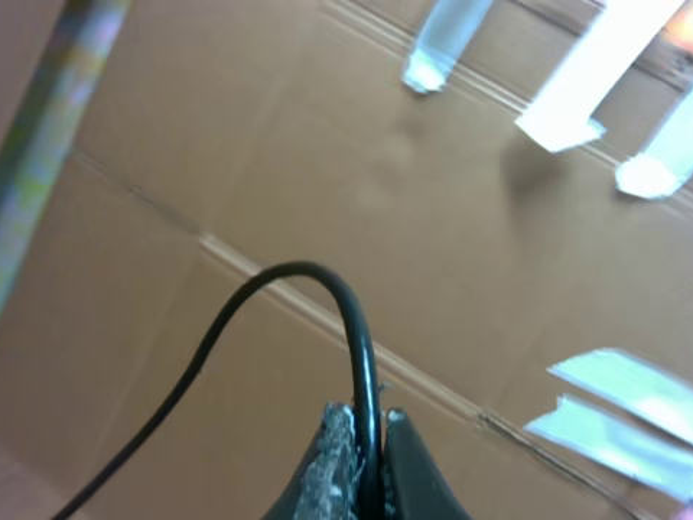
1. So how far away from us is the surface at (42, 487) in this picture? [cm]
Approx. 64.5 cm.
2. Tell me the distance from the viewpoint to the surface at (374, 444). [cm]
Approx. 7.7 cm.
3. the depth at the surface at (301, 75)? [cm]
Approx. 50.3 cm.
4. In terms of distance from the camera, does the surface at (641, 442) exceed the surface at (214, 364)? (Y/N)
N.
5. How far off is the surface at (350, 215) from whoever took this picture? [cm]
Approx. 50.2 cm.
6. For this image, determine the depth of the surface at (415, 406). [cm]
Approx. 50.4 cm.
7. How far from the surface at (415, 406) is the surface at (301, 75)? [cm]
Approx. 37.6 cm.
